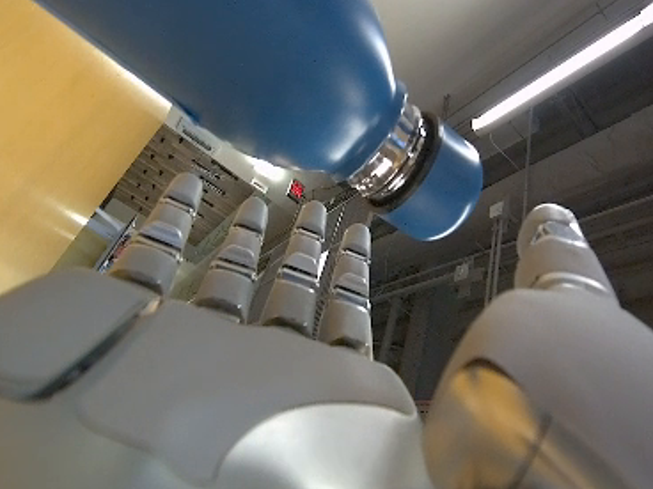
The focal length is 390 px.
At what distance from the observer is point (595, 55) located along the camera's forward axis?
8.113 ft

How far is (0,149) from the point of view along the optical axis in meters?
0.47

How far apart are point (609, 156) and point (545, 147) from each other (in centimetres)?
135.2

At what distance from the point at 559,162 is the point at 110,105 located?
116.30 inches

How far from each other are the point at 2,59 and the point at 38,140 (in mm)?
208

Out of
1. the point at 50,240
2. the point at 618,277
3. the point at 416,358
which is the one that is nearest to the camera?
the point at 50,240

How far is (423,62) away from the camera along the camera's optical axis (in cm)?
384.0

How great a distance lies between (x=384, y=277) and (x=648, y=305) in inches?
86.65

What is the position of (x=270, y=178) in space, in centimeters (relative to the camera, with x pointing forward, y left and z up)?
(529.3, 72.8, 82.7)

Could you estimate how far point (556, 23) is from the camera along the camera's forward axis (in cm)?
326.8

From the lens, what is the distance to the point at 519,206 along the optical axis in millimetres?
2682

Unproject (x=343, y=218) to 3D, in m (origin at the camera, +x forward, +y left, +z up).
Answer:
(4.069, -0.188, 0.250)

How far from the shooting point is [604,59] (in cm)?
249.5

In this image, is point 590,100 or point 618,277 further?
point 590,100

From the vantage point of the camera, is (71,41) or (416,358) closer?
(71,41)

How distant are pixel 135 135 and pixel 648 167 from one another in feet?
9.90

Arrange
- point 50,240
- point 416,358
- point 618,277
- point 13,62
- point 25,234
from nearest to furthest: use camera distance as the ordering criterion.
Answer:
point 13,62, point 25,234, point 50,240, point 618,277, point 416,358

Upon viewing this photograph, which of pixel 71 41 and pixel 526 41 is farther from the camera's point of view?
pixel 526 41

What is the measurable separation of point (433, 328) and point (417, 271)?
51.7 centimetres

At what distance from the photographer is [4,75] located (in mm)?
384

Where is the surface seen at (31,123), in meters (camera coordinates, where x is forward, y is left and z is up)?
(0.496, 0.354, 0.136)

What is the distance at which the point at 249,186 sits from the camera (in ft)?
18.13

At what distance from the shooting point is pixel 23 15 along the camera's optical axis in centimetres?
35.6
